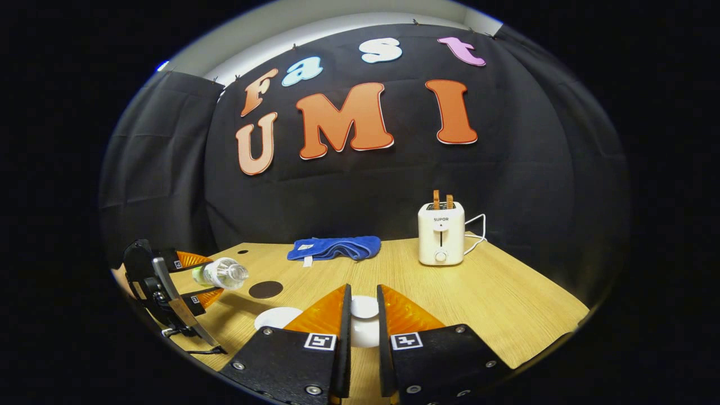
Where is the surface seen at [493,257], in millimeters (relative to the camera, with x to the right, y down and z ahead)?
(338, 145, 349)

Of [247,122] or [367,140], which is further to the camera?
[247,122]

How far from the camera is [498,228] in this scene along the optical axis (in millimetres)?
491

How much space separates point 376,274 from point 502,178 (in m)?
0.533

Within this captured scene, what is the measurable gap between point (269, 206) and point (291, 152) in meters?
0.282

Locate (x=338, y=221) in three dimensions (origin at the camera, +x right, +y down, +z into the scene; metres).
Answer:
(-0.087, 0.062, 0.668)

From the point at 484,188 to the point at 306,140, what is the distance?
2.214 feet

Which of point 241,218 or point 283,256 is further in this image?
point 241,218

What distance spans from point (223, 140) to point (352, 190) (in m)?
0.879

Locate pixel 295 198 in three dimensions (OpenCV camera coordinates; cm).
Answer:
(-26.4, -4.1, 68.5)

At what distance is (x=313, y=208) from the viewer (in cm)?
67.8

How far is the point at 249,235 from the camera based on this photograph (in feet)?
2.519

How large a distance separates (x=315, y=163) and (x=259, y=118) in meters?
0.447

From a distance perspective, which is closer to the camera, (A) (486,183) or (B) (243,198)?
(A) (486,183)

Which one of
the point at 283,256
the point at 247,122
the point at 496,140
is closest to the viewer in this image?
the point at 496,140

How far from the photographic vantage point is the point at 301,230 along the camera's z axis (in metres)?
0.711

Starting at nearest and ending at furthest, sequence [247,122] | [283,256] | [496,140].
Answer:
[496,140]
[283,256]
[247,122]

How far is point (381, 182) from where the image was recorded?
0.595 metres

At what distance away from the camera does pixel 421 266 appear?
416 millimetres

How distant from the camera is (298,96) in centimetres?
61.4

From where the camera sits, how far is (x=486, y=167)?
46.9 cm

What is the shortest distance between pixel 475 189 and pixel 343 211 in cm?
47.1

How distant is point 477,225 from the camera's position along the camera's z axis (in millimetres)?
523
